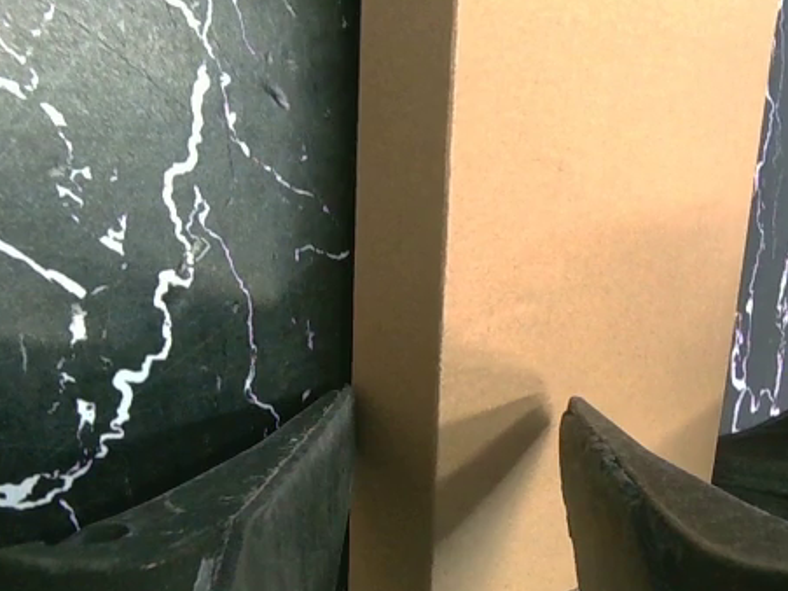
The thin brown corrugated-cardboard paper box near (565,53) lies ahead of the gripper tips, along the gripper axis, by 0.044 m.
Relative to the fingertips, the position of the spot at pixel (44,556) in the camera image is lower.
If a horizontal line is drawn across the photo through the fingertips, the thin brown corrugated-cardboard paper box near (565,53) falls above it.
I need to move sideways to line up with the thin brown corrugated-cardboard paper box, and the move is 0.022 m to the right.
